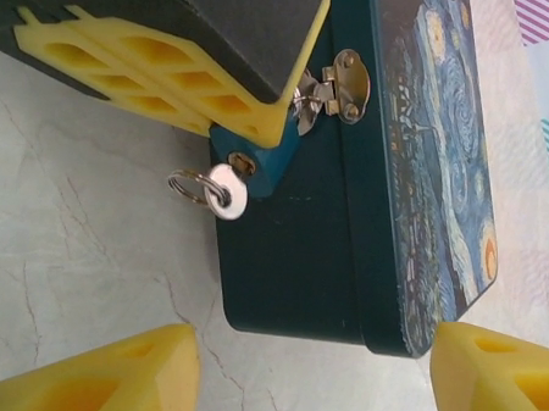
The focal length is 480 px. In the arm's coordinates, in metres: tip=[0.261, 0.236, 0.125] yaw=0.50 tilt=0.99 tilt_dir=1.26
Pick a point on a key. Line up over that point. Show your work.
Key: pixel (227, 195)
Where the gripper would land: (75, 301)
Error right in the picture ≈ 0.005 m
Error up in the picture ≈ 0.032 m
Picture right, in the arm's axes = (cos(yaw), sin(yaw)) = (cos(0.50), sin(0.50)) = (0.878, 0.479)
Picture up, in the arm's axes = (-sin(yaw), cos(yaw)) = (-0.479, 0.878)
Move = error right * picture right + error up * picture up = 0.005 * (0.878, 0.479) + 0.032 * (-0.479, 0.878) = (-0.011, 0.030) m
Goal = tip + move = (0.261, 0.236) + (-0.011, 0.030) = (0.250, 0.266) m
Length of the move = sqrt((-0.011)^2 + 0.030^2) = 0.032 m
Lined up before the move (within 0.02 m)? 0.032 >= 0.02, so no
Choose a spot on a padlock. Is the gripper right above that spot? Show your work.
Padlock: pixel (266, 164)
Where the gripper would land: (75, 301)
Error right in the picture ≈ 0.015 m
Error up in the picture ≈ 0.042 m
Picture right, in the arm's axes = (cos(yaw), sin(yaw)) = (cos(0.50), sin(0.50)) = (0.878, 0.479)
Picture up, in the arm's axes = (-sin(yaw), cos(yaw)) = (-0.479, 0.878)
Move = error right * picture right + error up * picture up = 0.015 * (0.878, 0.479) + 0.042 * (-0.479, 0.878) = (-0.007, 0.044) m
Goal = tip + move = (0.261, 0.236) + (-0.007, 0.044) = (0.254, 0.280) m
Length of the move = sqrt((-0.007)^2 + 0.044^2) = 0.045 m
Lined up (within 0.02 m)? 0.045 >= 0.02, so no
